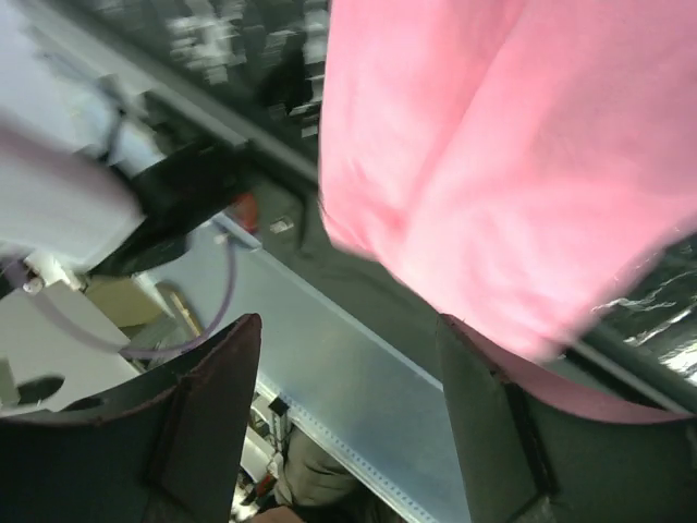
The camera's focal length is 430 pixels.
The estimated depth of the surface at (449, 355) from the camera is 0.131m.
Given the surface at (418, 417) and the surface at (7, 233), the farther one from the lens is the surface at (418, 417).
In camera coordinates, the surface at (172, 244) has a depth of 0.335m.
The estimated depth of the surface at (386, 362) from the camera is 0.431m.
Measured from the camera, the surface at (109, 39) is 0.397m away.
The picture puts the surface at (442, 462) at a depth of 0.483m.
